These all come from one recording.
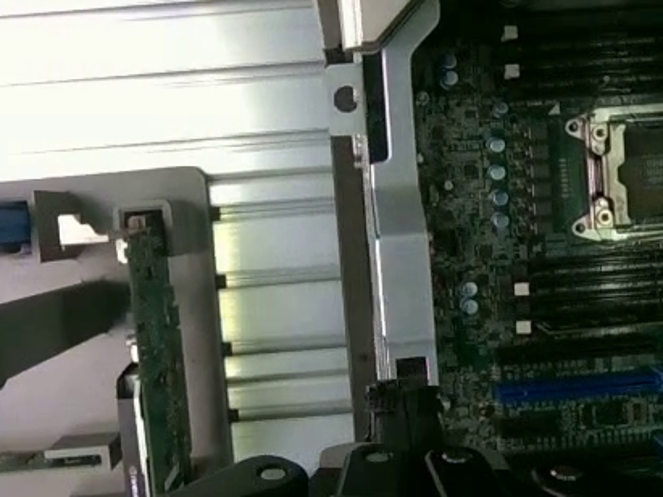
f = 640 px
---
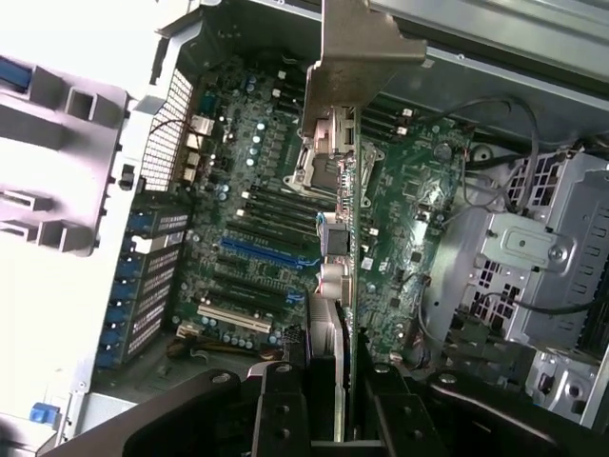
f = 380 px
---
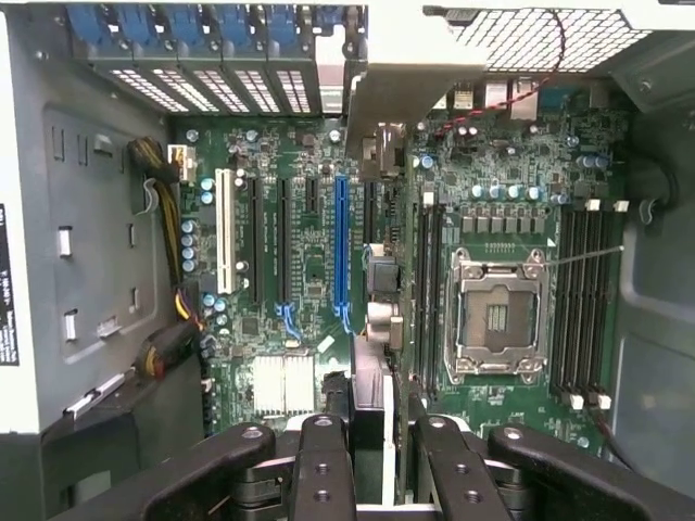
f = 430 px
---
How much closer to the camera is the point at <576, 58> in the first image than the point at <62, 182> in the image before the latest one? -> 0.104 m
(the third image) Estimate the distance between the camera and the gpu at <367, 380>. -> 0.131 m
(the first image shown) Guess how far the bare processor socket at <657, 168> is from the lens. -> 0.340 m
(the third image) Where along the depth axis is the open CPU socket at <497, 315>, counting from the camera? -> 0.315 m
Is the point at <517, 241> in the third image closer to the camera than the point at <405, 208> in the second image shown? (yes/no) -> Yes
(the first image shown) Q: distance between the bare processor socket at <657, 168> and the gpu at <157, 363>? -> 0.284 m
